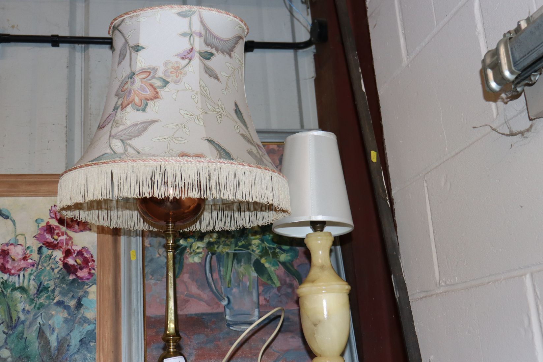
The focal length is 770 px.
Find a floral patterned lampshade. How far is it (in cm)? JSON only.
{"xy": [176, 127], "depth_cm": 111.1}
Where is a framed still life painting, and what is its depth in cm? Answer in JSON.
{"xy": [227, 302], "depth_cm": 142.9}
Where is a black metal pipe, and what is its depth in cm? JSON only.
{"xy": [108, 41], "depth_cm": 154.1}
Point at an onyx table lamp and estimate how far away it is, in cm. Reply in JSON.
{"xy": [318, 234], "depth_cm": 126.6}
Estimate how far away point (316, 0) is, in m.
1.62
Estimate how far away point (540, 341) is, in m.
1.03
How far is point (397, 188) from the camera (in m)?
1.34
